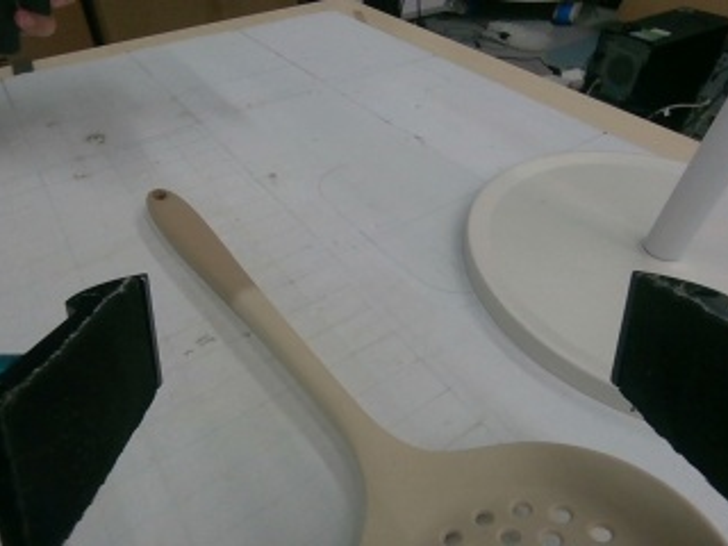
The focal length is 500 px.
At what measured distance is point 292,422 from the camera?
207 mm

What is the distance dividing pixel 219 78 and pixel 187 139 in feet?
0.392

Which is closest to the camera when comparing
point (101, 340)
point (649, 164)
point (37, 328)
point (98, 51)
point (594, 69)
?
point (101, 340)

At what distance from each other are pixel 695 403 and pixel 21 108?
516 millimetres

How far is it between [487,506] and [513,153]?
0.266 meters

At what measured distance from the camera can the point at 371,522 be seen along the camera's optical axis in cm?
17.6

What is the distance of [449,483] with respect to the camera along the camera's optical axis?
0.183 meters

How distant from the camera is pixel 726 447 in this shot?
0.075 m

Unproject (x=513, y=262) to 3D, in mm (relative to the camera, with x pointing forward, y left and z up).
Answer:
(265, -77, 5)

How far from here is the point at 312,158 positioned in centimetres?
36.1

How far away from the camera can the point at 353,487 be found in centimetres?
18.8

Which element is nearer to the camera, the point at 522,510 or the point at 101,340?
the point at 101,340

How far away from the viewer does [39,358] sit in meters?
0.059

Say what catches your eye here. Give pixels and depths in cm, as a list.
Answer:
- bowl [544, 501]: 16.9 cm

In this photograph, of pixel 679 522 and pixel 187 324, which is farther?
pixel 187 324

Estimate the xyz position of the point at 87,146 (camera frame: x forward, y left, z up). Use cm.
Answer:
(36.8, 21.5, 9.8)

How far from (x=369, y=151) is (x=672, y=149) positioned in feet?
0.741

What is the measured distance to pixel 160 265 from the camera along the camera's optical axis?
0.275 metres
